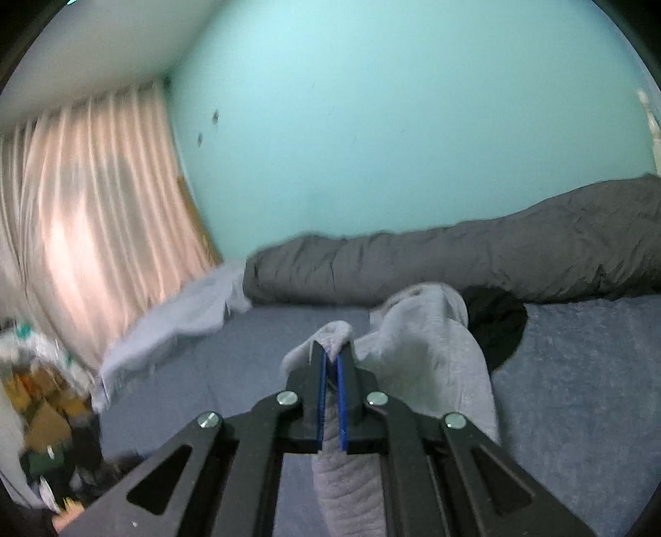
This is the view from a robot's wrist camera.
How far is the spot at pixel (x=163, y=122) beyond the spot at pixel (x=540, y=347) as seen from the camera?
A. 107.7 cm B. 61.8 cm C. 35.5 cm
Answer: A
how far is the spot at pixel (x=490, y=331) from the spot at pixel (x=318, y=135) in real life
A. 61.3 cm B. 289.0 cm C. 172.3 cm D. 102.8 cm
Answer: D
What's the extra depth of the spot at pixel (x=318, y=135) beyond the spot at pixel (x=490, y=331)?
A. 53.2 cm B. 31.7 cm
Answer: A
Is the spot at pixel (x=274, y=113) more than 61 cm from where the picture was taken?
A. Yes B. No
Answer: A
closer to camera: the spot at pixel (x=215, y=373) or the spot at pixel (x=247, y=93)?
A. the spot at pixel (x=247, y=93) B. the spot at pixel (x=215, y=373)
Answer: B
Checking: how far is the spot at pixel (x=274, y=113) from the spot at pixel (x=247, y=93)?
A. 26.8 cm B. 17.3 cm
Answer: A
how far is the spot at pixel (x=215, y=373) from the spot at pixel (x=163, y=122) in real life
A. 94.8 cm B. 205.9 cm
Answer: B
